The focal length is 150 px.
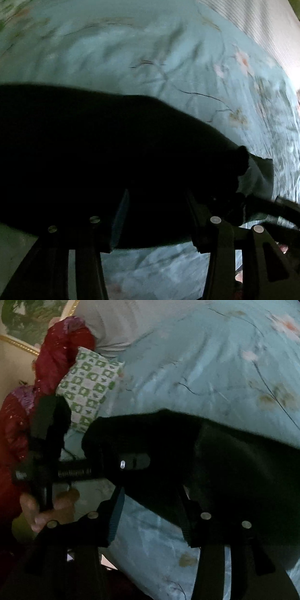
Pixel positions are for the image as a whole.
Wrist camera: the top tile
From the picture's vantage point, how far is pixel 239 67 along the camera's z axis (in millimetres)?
289

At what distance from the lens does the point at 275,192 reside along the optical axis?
266 mm

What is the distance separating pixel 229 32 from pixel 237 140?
372 mm

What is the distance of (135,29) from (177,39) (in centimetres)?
8.5

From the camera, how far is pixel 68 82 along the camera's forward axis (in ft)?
0.556

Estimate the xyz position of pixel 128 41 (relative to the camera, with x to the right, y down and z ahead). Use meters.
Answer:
(-0.039, -0.183, 0.204)

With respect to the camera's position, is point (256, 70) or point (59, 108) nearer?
point (59, 108)

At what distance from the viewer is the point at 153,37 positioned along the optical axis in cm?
21.9

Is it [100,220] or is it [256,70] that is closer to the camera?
[100,220]

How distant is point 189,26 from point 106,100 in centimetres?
25.9

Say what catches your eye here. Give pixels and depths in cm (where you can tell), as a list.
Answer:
- light blue floral bed sheet (134, 52): 20.5 cm
- white striped sheet (255, 21)

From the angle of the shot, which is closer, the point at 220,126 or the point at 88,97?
the point at 88,97

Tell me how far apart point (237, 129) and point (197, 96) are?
101 millimetres

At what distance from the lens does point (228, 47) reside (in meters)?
0.290

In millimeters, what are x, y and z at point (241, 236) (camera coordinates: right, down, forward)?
(51, 49, 63)

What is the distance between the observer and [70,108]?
163mm

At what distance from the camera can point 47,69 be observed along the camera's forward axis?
0.159 metres

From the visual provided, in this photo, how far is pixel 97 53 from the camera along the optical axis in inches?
7.31
